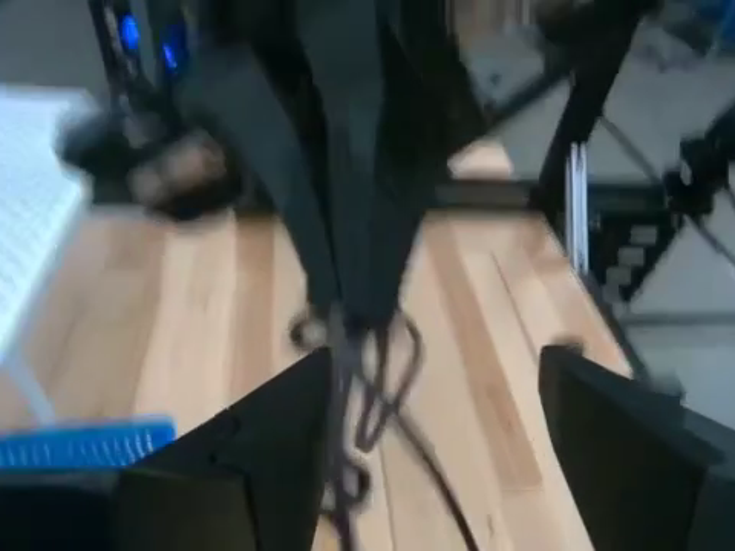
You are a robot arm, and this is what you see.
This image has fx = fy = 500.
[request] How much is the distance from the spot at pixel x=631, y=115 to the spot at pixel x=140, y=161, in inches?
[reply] 140.4 inches
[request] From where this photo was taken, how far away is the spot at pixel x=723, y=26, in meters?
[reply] 3.642 meters
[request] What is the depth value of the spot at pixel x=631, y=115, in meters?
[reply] 3.095 meters
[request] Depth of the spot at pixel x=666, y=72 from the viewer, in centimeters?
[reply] 375.3 centimeters
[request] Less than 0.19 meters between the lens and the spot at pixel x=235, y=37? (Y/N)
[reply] Y
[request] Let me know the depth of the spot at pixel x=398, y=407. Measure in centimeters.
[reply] 44.3 centimeters
